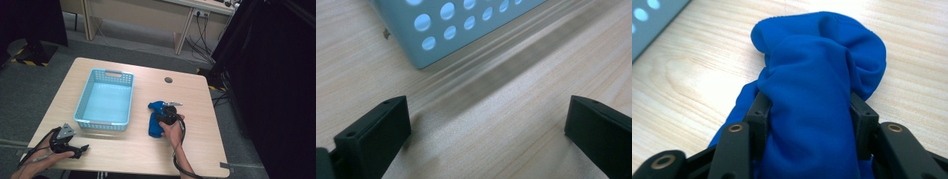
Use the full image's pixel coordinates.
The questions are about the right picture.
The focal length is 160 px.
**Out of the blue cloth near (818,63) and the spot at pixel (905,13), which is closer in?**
the blue cloth near (818,63)

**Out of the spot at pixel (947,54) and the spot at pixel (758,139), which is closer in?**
the spot at pixel (758,139)

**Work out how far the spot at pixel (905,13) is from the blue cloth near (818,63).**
13.8 cm

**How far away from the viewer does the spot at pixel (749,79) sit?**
13.0 cm

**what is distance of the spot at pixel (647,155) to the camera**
10.8 cm

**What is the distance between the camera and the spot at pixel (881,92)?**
12.1 cm

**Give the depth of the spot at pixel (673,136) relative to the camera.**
11.3 cm

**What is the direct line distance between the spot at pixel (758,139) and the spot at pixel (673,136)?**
8.0 cm

